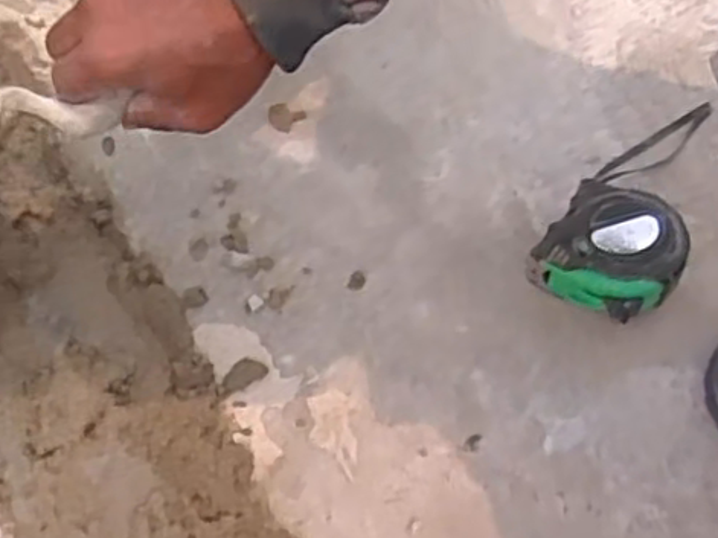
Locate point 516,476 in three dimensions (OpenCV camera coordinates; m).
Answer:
(0.091, 0.121, 0.537)

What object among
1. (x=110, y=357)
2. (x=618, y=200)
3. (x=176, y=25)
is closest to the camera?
(x=176, y=25)

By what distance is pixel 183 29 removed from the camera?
408mm

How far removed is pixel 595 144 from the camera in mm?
634

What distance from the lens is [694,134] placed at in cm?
63.4

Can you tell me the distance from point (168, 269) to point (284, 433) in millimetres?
136

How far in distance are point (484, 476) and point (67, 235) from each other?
0.943ft

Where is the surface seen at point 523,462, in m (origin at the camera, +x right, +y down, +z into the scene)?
(0.096, 0.113, 0.540)

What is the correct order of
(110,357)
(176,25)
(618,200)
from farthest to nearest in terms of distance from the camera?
(618,200) → (110,357) → (176,25)

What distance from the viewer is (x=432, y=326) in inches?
22.83

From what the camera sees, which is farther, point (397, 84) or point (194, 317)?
point (397, 84)

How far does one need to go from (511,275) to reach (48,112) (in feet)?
0.976

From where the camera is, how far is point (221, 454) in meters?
0.535

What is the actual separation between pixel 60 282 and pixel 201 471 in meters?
0.139

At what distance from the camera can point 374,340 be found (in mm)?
578

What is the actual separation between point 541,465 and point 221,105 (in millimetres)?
276

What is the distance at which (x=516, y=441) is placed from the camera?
545mm

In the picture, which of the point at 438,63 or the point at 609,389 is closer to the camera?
the point at 609,389

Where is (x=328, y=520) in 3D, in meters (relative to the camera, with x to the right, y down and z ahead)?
(-0.018, 0.145, 0.528)

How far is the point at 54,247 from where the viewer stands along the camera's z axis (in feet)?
1.794

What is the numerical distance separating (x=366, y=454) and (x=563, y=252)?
6.60 inches

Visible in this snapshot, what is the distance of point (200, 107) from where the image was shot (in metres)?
0.433

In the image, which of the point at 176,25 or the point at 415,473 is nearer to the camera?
the point at 176,25
